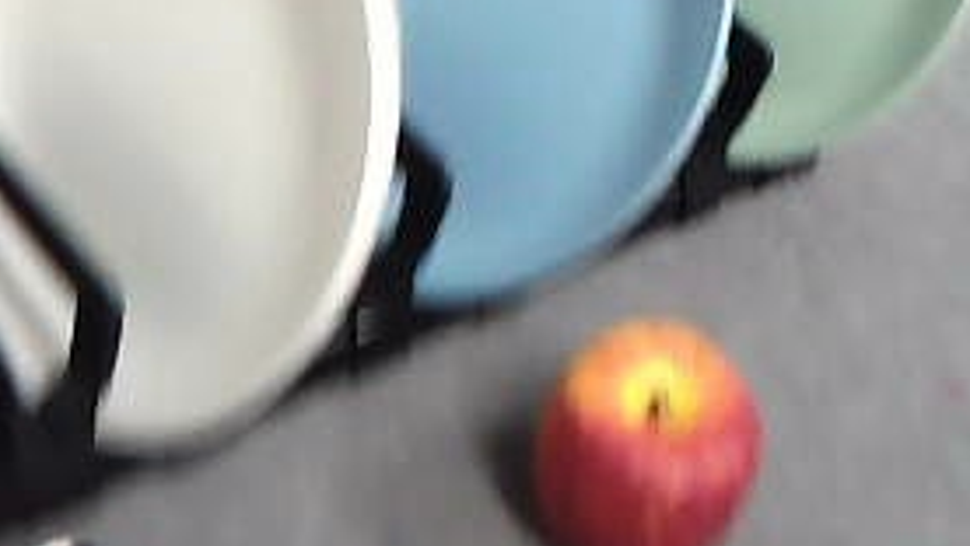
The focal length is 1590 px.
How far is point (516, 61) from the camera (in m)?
0.540
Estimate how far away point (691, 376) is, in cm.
48.8
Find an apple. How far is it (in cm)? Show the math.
Position in the image: (649, 439)
Edge pixels: (552, 403), (743, 498)
Size in the image = sqrt((743 - 552)**2 + (498 - 403)**2) = 213 px
Physical size ~ 6.5 cm
Depth = focal length * physical size / size in the image = 1590 * 6.5 / 213 = 48.5 cm
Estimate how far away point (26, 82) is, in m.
0.507
